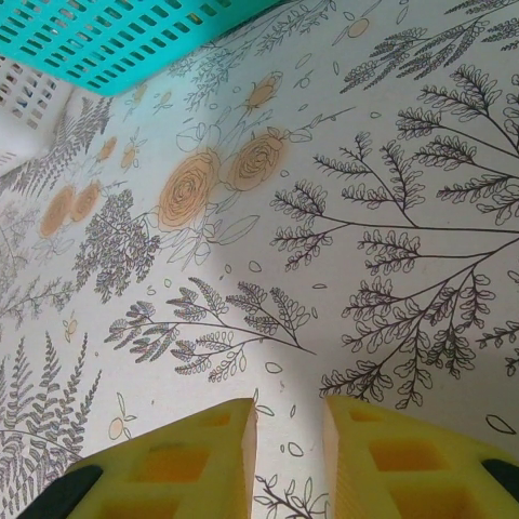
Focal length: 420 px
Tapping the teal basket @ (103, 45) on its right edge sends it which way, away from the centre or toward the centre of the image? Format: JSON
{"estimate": "away from the centre"}
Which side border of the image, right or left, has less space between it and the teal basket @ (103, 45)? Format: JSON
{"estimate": "left"}
